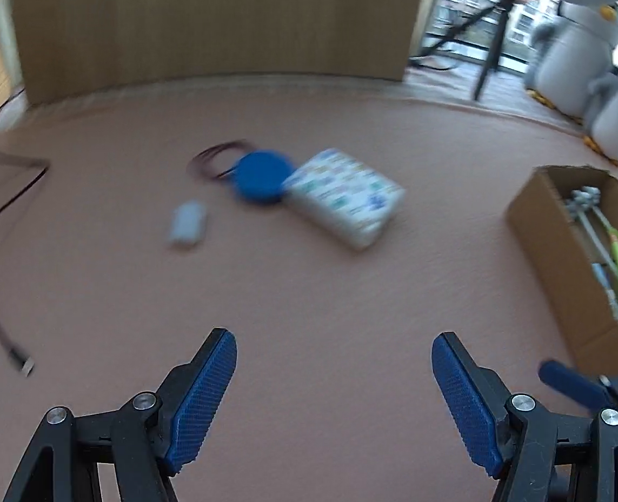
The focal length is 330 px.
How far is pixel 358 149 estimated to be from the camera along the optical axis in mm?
303

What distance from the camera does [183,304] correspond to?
20.6 cm

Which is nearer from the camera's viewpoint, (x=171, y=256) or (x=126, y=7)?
(x=171, y=256)

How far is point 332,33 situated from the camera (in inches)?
13.31

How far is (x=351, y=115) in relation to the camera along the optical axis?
33.5 cm

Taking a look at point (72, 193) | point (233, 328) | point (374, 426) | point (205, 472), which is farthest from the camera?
point (72, 193)

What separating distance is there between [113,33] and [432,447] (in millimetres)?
507

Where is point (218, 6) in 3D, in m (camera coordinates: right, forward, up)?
(-0.110, 0.293, 0.277)

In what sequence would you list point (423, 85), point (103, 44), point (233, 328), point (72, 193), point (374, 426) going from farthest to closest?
point (423, 85) → point (103, 44) → point (72, 193) → point (233, 328) → point (374, 426)

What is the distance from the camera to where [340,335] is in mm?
206

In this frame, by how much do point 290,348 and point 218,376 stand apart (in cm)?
10.3

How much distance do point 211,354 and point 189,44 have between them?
375 millimetres

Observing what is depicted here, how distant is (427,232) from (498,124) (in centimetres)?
25.5

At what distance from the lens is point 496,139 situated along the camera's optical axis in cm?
35.3

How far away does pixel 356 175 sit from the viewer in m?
0.24

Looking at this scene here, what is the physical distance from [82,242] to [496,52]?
1.790 ft

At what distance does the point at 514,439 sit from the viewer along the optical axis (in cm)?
5.9

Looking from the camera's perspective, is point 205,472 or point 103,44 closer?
point 205,472

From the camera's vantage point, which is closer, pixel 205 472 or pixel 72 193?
pixel 205 472

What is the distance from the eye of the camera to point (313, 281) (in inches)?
8.84

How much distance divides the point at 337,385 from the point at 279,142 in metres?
0.22

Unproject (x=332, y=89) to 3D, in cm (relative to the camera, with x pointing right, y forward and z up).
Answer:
(2.6, 36.1, 19.1)

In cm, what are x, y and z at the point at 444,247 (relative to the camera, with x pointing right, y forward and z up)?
(10.9, 25.2, 0.2)
